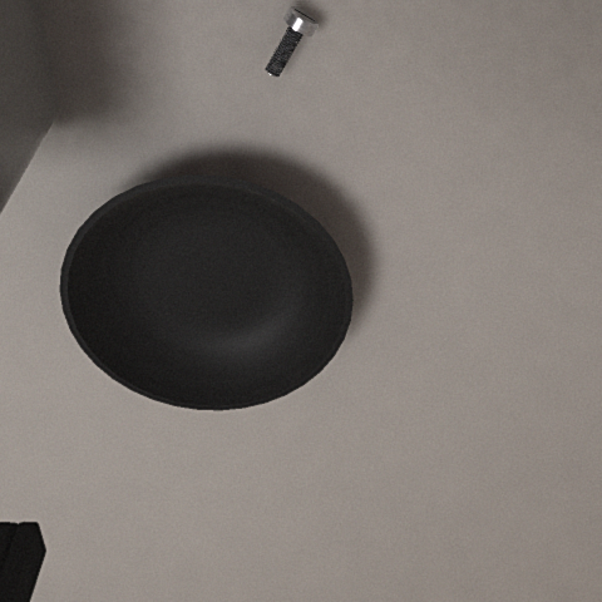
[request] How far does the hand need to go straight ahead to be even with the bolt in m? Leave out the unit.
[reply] 0.21
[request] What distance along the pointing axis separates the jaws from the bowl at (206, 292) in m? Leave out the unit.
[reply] 0.21
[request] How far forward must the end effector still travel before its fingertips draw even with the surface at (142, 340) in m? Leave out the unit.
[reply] 0.20
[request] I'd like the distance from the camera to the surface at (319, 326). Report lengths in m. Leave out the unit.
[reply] 0.33
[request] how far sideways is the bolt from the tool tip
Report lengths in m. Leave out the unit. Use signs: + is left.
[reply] 0.01
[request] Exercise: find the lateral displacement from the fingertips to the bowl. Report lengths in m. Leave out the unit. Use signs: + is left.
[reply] 0.05
